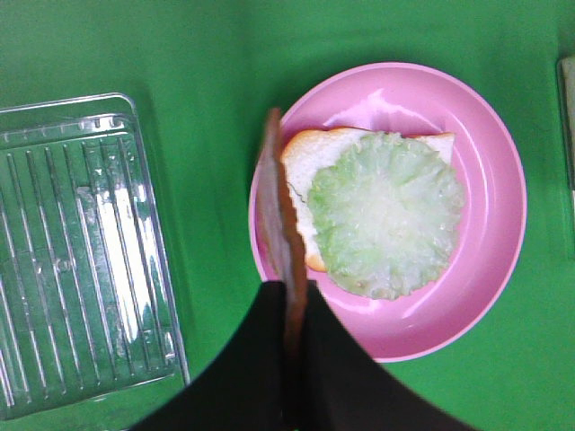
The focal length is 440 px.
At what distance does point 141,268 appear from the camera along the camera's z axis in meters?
0.30

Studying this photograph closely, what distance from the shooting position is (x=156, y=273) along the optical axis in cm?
30.6

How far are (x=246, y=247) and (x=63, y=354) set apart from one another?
139mm

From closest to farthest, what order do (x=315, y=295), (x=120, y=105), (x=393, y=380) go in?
(x=393, y=380), (x=315, y=295), (x=120, y=105)

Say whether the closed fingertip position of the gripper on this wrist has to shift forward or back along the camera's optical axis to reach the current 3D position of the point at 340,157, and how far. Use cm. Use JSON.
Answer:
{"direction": "forward", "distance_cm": 18.2}

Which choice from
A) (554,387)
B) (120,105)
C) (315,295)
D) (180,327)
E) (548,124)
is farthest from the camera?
(554,387)

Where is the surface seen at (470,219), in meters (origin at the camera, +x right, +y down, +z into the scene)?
(0.145, 0.019, 0.350)

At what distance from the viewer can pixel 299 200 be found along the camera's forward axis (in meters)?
0.30

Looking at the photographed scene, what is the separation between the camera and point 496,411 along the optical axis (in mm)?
381

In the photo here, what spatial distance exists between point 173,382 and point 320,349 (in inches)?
10.61

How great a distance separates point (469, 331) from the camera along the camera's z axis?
36.8cm

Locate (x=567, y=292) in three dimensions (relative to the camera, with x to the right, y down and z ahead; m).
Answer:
(0.244, 0.083, 0.387)

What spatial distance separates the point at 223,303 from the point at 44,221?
130 millimetres

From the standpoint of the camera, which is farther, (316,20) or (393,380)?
(316,20)

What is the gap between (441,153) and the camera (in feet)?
1.06

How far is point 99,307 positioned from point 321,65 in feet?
0.75

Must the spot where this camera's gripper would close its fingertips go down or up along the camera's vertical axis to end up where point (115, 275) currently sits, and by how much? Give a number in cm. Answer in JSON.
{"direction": "down", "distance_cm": 2.2}

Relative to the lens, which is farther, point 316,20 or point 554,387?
point 554,387

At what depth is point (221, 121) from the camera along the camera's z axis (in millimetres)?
309

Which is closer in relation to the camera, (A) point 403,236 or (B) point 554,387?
(A) point 403,236

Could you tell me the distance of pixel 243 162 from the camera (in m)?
0.31

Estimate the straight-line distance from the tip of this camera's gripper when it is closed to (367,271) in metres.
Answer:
0.20

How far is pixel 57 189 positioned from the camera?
28.9 centimetres

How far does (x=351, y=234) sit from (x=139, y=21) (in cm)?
20.0

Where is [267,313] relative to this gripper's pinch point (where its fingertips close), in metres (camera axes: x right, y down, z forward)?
(-0.004, -0.006, -0.024)

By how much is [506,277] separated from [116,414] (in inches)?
11.66

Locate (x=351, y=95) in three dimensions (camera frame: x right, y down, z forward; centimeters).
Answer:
(4.7, -7.1, 31.4)
